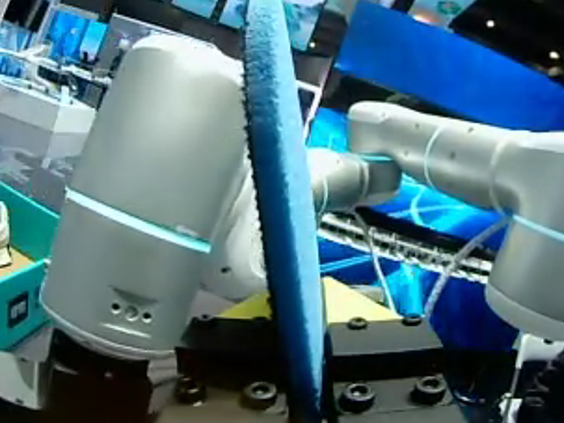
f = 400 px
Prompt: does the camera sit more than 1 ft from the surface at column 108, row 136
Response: No.

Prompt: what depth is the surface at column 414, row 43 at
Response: Roughly 6.9 ft from the viewpoint.

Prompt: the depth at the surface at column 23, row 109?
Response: 13.5 ft, roughly.

